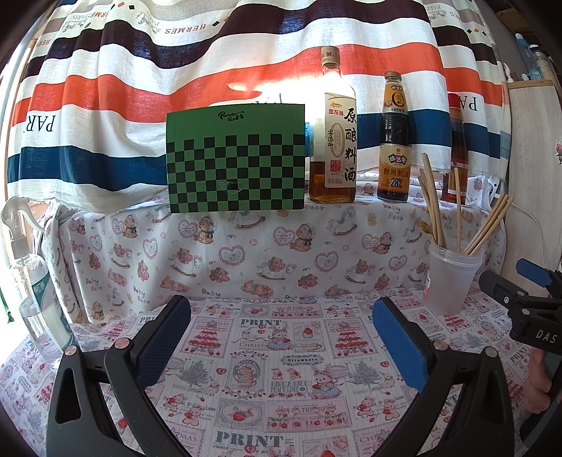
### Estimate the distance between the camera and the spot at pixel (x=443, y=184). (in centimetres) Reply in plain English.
36.5 cm, roughly.

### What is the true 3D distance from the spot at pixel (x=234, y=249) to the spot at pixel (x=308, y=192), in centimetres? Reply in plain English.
Around 13.6 cm, point to point.

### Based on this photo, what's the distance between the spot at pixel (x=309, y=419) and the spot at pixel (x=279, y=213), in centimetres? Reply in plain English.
~23.8 cm

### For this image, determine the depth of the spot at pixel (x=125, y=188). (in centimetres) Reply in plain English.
I'd estimate 29.2 cm.

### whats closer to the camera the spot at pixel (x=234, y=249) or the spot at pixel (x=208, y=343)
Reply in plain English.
The spot at pixel (x=208, y=343), I think.

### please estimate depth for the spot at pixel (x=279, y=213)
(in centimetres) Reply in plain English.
28.1 cm, roughly.

